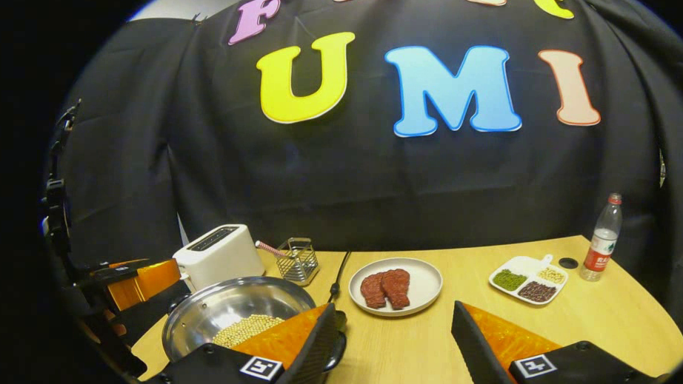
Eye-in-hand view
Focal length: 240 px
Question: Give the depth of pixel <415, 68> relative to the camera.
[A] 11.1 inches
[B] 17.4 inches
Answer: B

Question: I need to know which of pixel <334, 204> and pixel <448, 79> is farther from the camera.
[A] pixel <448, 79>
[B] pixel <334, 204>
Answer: B

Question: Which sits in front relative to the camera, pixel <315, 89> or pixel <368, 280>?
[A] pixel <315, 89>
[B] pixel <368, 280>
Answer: B

